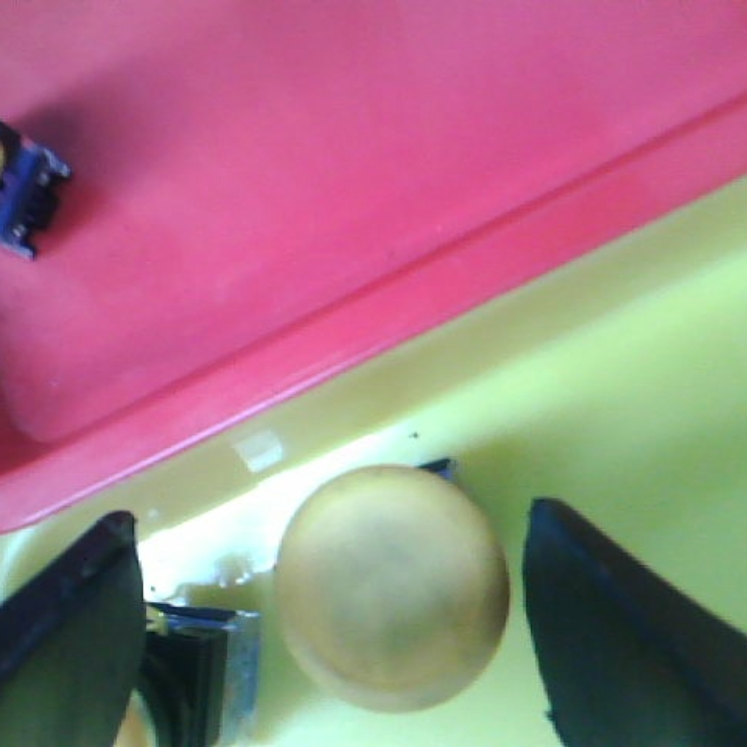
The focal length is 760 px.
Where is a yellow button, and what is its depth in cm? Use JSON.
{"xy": [391, 585], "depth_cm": 12.1}
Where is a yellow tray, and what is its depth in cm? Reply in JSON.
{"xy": [676, 391], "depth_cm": 18.8}
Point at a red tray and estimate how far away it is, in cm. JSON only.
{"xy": [304, 204], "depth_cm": 21.4}
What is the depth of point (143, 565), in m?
0.209
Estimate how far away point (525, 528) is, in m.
0.191
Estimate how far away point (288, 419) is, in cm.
18.3
